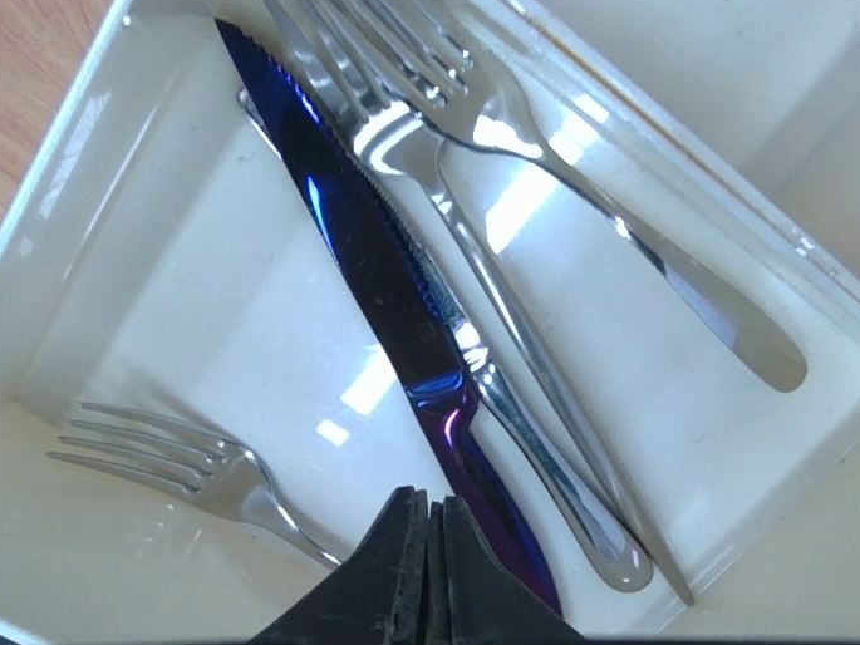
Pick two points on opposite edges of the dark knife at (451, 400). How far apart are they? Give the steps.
True size ≈ 18.5 cm
Opposite edges: (273, 58), (559, 606)
Size in the image = √((559 − 273)² + (606 − 58)²) = 618 px
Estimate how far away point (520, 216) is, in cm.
21.9
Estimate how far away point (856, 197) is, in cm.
17.8
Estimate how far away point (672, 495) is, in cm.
26.0
